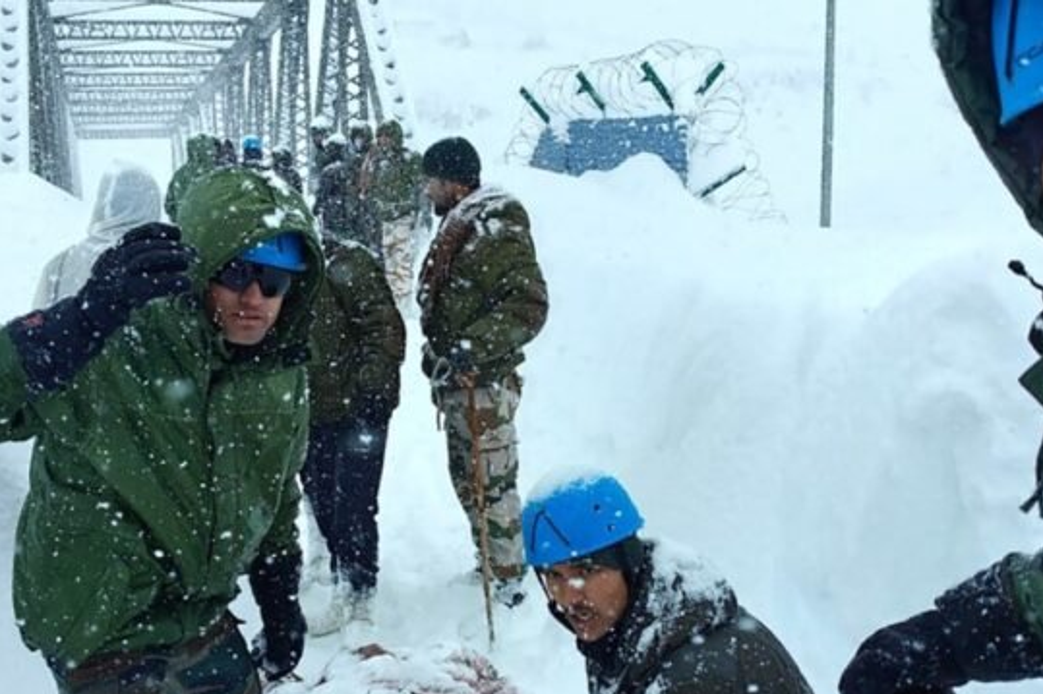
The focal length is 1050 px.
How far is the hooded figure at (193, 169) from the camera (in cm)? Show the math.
Edge pixels: (222, 143), (164, 208)
Actual size ≈ 27.6 cm
Size in pixels = √((222 − 164)² + (208 − 143)²) = 87 px
Depth = focal length × actual size / size in pixels = 1050 × 27.6 / 87 = 333.1 cm
